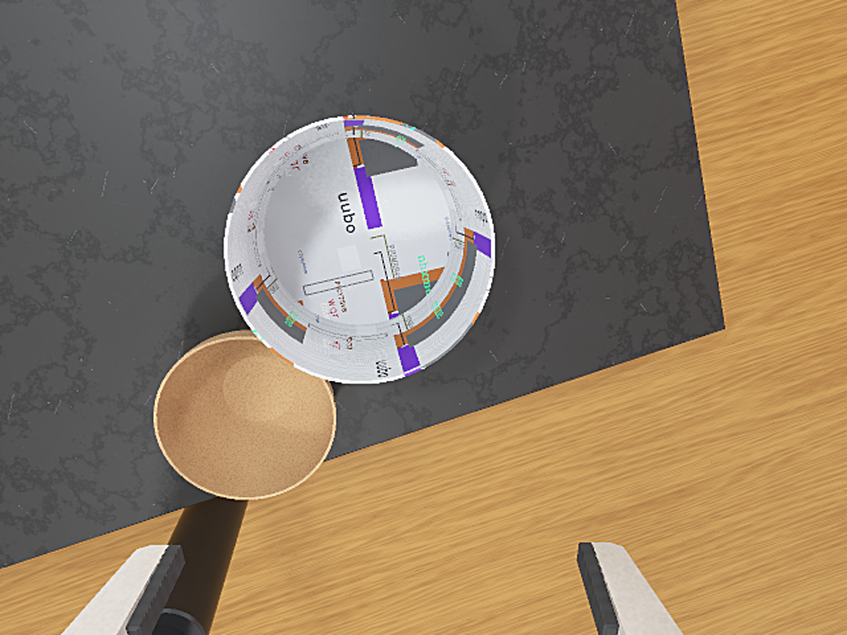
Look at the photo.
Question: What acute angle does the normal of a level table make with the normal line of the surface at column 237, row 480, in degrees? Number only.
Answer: 80

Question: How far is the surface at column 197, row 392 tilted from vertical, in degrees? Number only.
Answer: 45

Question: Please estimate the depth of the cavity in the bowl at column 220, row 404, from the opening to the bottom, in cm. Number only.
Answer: 8.0

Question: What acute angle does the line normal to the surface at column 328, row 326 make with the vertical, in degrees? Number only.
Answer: 84

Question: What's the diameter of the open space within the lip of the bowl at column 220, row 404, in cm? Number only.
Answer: 15.9

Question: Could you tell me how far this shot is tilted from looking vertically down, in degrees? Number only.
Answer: 16

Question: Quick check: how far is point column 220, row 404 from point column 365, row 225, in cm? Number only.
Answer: 24.2

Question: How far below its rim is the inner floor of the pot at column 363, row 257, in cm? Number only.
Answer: 15.0

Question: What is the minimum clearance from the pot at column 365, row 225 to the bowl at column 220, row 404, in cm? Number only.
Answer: 1.1

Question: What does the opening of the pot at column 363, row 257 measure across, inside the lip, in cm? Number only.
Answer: 20.2

